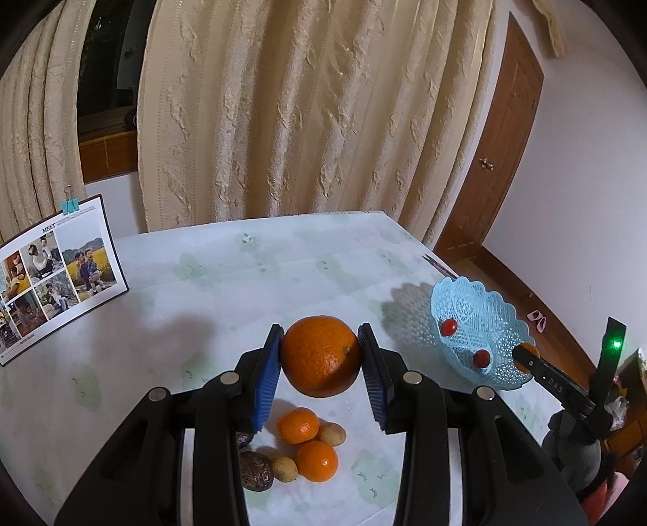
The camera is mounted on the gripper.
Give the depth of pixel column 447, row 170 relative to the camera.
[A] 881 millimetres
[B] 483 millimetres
[A]
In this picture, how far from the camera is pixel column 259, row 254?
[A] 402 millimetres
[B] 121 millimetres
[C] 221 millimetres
[A]
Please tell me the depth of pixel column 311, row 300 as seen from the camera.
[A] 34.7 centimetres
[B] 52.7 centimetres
[A]
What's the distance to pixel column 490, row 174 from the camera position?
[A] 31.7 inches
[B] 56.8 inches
[B]
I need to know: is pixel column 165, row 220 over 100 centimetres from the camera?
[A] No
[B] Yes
[A]
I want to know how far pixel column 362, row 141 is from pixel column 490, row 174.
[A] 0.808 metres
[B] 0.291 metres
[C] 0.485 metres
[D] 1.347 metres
[D]
